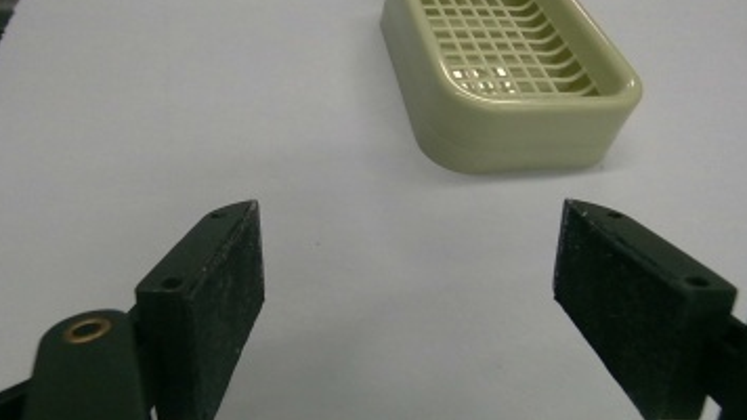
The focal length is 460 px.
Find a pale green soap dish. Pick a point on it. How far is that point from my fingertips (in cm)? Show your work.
Where the fingertips would meet: at (402, 234), depth: about 11.4 cm
Pale green soap dish: at (519, 80), depth: about 19.7 cm
Forward = object depth - fingertip depth = 19.7 - 11.4 = 8.3 cm
Right of the fingertips: about 5.8 cm
Down from the fingertips: about -6.1 cm
Distance = sqrt(forward^2 + right^2 + down^2) = sqrt(8.3^2 + 5.8^2 + (-6.1)^2) = 11.8 cm
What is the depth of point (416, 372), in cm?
13.4
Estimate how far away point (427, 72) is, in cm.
17.8
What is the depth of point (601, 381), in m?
0.14
